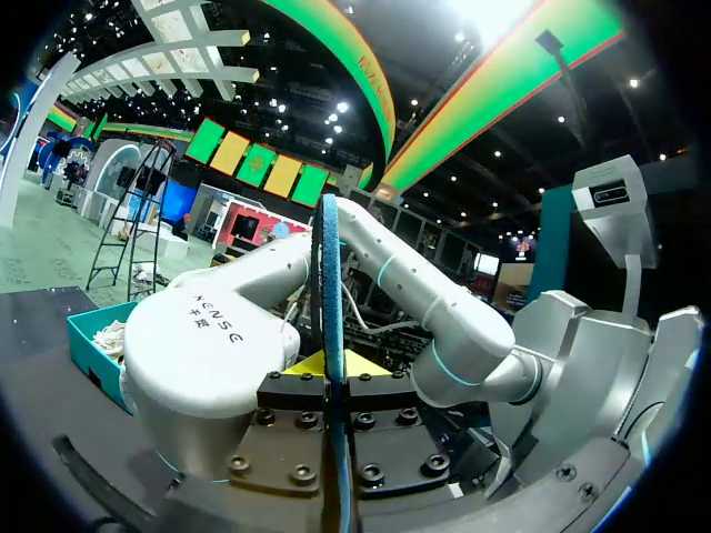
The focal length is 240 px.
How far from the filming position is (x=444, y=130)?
3.752 meters

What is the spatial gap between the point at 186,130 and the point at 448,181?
872.4 cm

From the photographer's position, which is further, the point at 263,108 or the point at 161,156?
the point at 263,108

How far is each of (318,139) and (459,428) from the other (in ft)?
23.394

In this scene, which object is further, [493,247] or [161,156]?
[493,247]

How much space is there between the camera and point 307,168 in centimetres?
635.3

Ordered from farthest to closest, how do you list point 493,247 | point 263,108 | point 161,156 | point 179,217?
point 493,247 → point 179,217 → point 263,108 → point 161,156

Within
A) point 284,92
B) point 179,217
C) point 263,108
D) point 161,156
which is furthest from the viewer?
point 179,217

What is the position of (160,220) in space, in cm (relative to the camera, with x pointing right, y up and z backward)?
(-210.9, 51.3, -200.3)

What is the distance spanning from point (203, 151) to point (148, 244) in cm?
342.0

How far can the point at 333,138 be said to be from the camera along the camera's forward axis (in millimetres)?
5821

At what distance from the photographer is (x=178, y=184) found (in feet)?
17.936

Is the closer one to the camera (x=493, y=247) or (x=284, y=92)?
(x=284, y=92)

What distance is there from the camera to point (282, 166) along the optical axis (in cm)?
624.1

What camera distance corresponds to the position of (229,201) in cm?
592.4

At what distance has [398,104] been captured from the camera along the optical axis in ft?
13.878

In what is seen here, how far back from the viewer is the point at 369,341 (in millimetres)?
2401

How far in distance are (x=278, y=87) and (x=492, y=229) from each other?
7455 mm

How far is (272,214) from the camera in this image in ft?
20.032

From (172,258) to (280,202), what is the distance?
132.94 inches

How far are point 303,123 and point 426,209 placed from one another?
4.390 meters

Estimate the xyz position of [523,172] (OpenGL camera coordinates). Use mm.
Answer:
(4439, 2346, -4340)

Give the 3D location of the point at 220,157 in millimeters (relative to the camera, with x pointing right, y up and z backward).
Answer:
(-3773, 3235, -5728)
